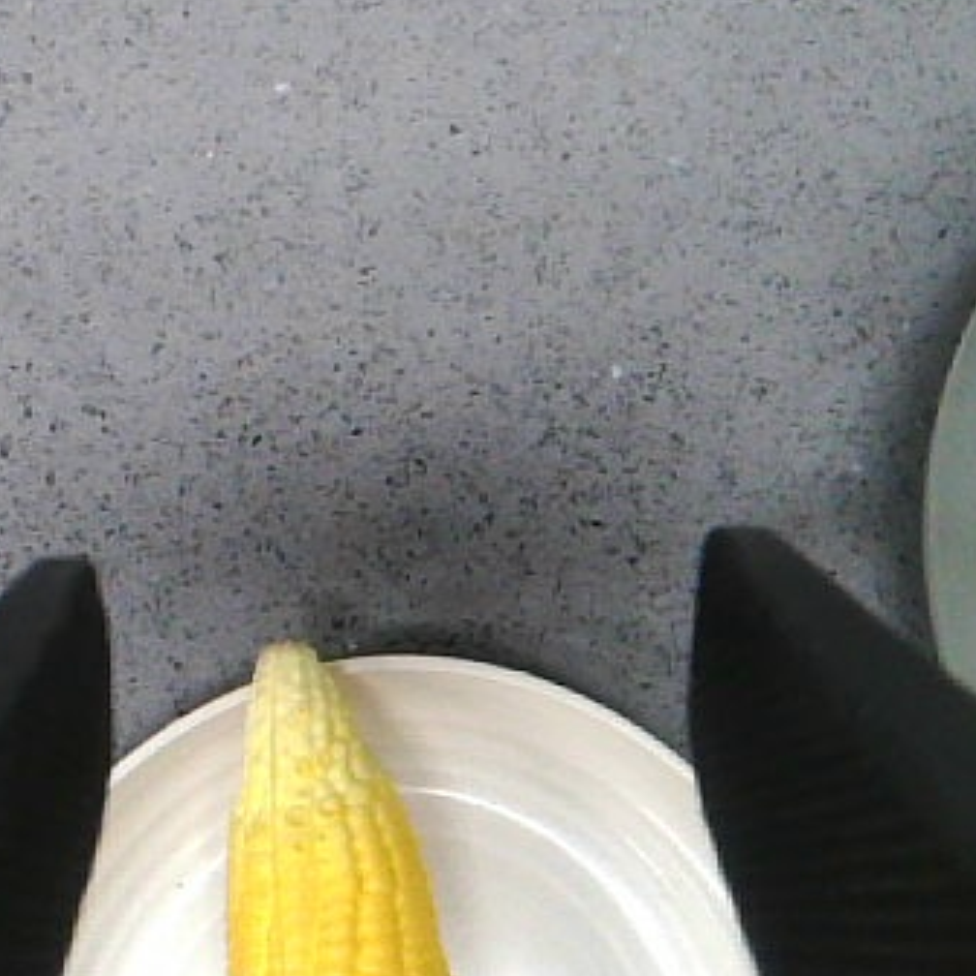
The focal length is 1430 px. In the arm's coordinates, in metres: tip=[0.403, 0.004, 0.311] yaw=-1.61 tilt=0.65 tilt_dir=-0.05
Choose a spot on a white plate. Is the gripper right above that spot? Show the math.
White plate: at (579, 887)
Going straight down, the gripper lands at: (358, 660)
Error right in the picture ≈ 0.051 m
Error up in the picture ≈ -0.049 m
Picture right, in the arm's axes = (cos(yaw), sin(yaw)) = (cos(-1.61), sin(-1.61)) = (-0.039, -0.999)
Picture up, in the arm's axes = (-sin(yaw), cos(yaw)) = (0.999, -0.039)
Move = error right · picture right + error up · picture up = 0.051 · (-0.039, -0.999) + (-0.049) · (0.999, -0.039) = (-0.051, -0.049) m
New position = tip + move = (0.403, 0.004) + (-0.051, -0.049) = (0.352, -0.045) m
Length of the move = √((-0.051)² + (-0.049)²) = 0.071 m
Lined up (within 0.02 m)? 0.071 ≥ 0.02, so no
